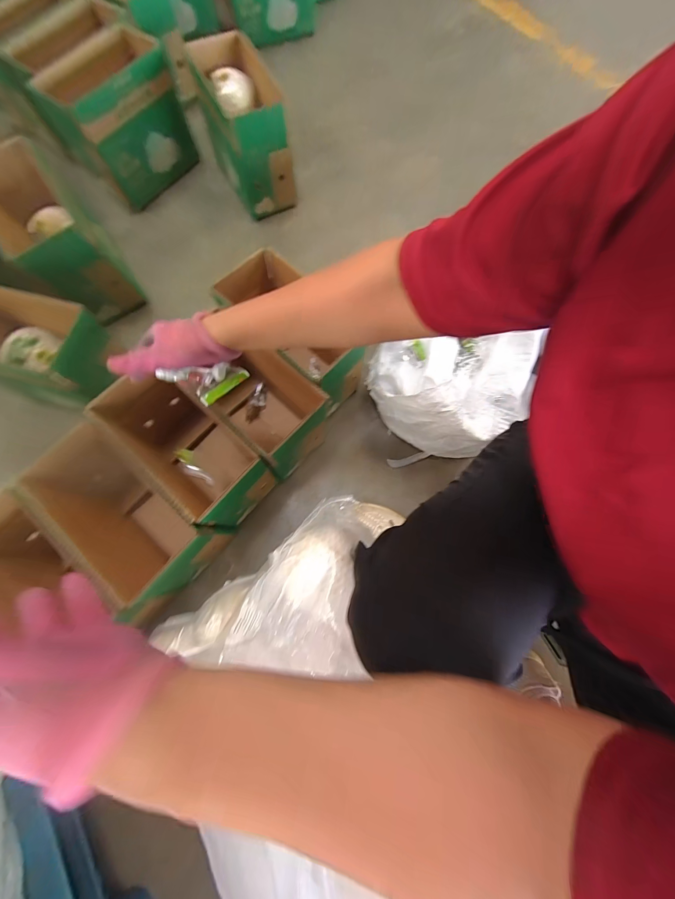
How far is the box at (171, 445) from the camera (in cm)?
59.4
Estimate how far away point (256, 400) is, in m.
0.719
